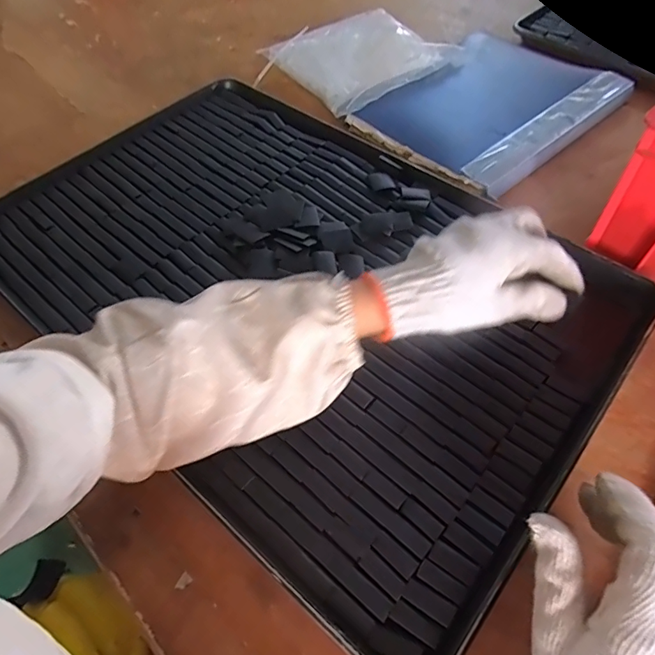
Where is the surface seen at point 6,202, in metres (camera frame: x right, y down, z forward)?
(-0.351, -0.137, 0.522)

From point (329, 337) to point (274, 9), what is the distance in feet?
2.634

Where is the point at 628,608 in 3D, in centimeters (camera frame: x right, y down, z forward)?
(14.3, 13.4, 22.7)

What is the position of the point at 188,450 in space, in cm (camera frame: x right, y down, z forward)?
(-9.7, 8.6, 33.4)

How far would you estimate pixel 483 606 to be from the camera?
29.3cm

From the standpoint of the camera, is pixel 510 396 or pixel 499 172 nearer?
pixel 510 396

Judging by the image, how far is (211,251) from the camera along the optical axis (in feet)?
1.582

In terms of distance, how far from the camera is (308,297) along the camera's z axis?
0.318m

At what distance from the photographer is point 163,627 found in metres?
0.326

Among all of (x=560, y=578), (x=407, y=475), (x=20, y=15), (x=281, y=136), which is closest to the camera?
(x=560, y=578)

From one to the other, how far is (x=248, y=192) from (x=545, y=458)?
15.33 inches

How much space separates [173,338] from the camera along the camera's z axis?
29.9cm

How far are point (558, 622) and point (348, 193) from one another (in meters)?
0.420

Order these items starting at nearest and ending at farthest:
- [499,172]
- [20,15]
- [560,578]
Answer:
[560,578] → [499,172] → [20,15]

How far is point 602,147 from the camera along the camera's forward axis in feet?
1.913

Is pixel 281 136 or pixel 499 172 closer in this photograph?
pixel 499 172

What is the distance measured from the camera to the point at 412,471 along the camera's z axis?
13.75 inches

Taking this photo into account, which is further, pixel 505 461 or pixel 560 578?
pixel 505 461

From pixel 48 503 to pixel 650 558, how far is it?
0.297m

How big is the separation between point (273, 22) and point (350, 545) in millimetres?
871

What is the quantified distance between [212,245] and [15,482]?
0.310 m

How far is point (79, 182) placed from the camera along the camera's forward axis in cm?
54.9

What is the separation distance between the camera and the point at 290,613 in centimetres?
31.3
